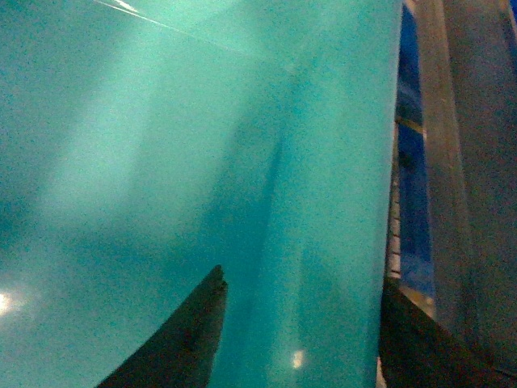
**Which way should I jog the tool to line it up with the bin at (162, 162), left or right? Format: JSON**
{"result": "left"}

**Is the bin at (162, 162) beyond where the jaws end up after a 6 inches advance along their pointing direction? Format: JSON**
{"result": false}

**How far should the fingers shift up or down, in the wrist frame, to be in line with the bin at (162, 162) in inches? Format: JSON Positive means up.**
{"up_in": 0.3}

